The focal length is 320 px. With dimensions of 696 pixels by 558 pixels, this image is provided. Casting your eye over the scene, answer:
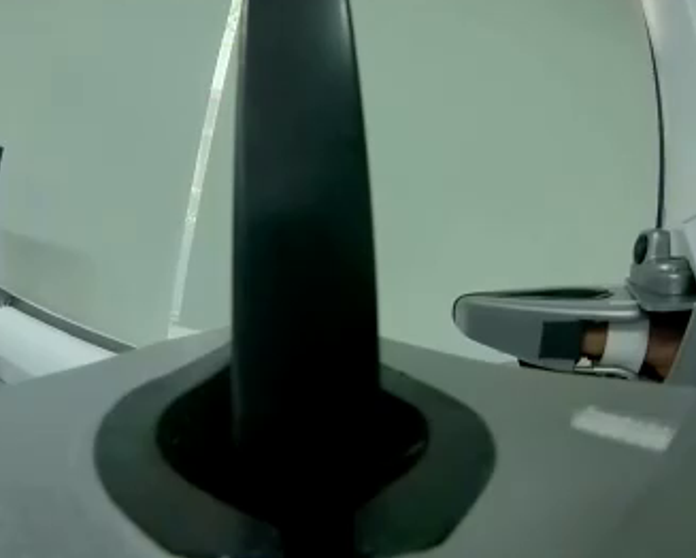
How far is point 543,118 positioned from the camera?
3.453ft

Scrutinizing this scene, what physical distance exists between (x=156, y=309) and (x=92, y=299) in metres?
0.267

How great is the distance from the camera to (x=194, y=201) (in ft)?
3.068

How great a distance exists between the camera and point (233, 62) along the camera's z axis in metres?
0.858

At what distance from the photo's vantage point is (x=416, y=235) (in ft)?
3.442

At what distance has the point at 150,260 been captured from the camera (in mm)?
960

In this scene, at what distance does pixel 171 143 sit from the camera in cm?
89.1

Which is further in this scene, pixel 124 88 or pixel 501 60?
pixel 501 60

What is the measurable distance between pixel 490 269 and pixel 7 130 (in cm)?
200.3

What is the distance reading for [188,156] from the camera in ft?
2.975

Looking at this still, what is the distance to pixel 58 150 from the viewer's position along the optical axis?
84.4cm

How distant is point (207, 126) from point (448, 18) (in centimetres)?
96.9

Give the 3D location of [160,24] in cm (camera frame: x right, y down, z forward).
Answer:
(-67.4, -90.8, 79.3)

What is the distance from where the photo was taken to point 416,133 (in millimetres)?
984

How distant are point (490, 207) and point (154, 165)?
3.780ft

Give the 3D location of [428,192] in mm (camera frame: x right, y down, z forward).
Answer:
(267, -266, 1029)

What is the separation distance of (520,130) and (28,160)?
6.283 feet

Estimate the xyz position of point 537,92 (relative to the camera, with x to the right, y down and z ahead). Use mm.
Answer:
(751, -632, 1031)

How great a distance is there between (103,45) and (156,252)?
86.7 cm
